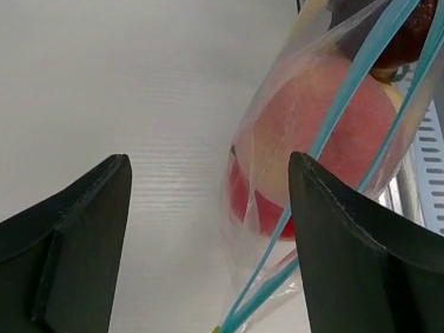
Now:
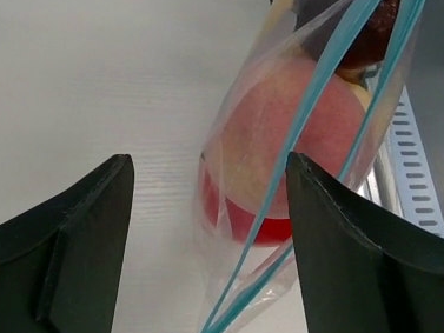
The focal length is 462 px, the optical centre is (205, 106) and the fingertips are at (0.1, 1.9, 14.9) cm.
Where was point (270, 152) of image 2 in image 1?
[301, 146]
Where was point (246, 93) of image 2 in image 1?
[280, 88]
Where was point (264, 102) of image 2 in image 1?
[297, 97]
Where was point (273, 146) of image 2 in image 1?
[305, 140]
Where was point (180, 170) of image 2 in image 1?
[200, 165]
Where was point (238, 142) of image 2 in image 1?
[270, 136]
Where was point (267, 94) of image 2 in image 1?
[301, 89]
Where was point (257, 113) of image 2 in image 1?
[290, 108]
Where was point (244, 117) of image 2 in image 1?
[277, 111]
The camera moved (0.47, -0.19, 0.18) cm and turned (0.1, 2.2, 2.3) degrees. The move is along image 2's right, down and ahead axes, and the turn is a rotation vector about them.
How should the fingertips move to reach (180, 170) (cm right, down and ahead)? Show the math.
Same point in image 1: (200, 165)
Lens distortion: small
Without the rotation = (200, 165) rotated by (-0.1, -2.2, -2.3) degrees = (185, 166)
Parallax in x = 185 - 180 = 5 px, too small to triangulate
Depth ≈ 38.9 cm
Right of the camera = (x - centre x) · depth / focal length = (180 - 205) · 38.9 / 462 = -2.1 cm
Down from the camera = (y - centre y) · depth / focal length = (170 - 106) · 38.9 / 462 = 5.4 cm
Offset = (right, down, depth) - fingertips = (-2.1, 5.4, 38.9) - (0.1, 1.9, 14.9) = (-2.2, 3.5, 24.0) cm
Between the fingers? no
